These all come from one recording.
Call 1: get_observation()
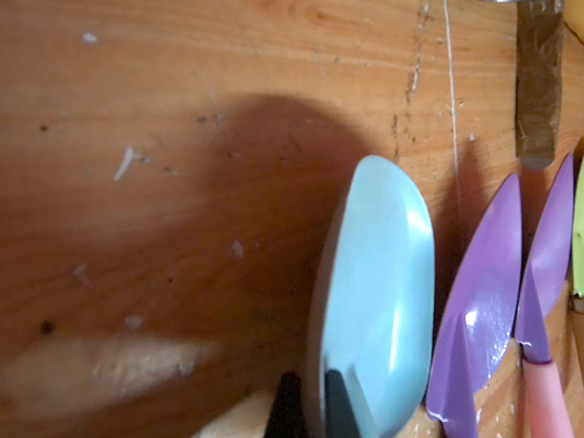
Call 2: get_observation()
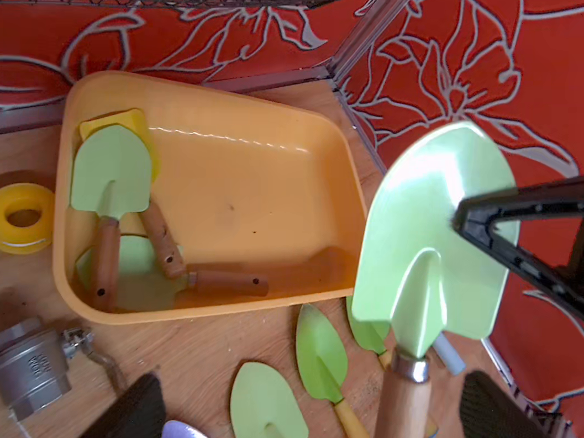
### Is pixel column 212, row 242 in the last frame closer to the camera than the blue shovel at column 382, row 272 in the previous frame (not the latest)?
No.

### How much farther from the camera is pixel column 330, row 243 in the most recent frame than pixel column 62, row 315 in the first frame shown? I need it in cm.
47.2 cm.

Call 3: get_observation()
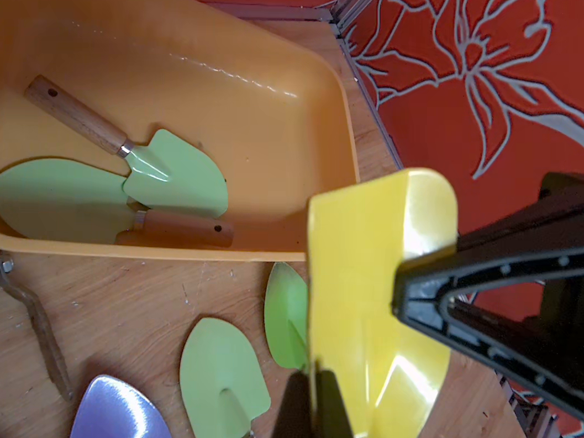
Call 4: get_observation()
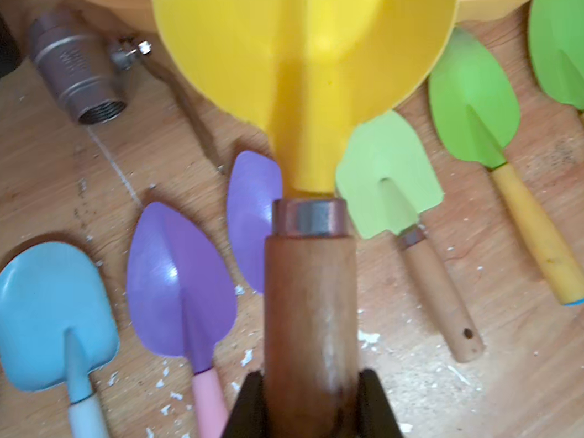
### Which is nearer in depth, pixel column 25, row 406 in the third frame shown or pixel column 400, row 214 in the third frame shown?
Pixel column 400, row 214 in the third frame shown.

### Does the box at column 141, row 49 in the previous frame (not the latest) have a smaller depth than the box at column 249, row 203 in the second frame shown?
Yes.

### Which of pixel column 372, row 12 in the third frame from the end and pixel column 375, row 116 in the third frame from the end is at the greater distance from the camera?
Pixel column 375, row 116 in the third frame from the end.

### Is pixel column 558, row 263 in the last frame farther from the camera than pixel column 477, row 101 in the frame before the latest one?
No.

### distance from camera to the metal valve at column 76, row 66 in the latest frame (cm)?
Roughly 23.3 cm.

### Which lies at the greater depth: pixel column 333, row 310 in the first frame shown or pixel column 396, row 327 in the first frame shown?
Pixel column 396, row 327 in the first frame shown.

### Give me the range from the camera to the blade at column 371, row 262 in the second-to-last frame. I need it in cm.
Roughly 11.5 cm.

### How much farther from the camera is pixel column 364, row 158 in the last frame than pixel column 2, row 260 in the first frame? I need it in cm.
21.3 cm.

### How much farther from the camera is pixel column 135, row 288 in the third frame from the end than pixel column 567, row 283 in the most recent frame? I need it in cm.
13.3 cm.

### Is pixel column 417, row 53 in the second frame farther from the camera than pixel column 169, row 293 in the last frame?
Yes.

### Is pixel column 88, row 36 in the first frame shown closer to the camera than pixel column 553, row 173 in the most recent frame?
Yes.

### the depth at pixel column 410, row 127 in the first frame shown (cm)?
Roughly 13.2 cm.

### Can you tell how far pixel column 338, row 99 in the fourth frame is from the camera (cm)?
Roughly 9.5 cm.

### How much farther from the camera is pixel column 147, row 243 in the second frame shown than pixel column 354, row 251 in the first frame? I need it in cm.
30.1 cm.

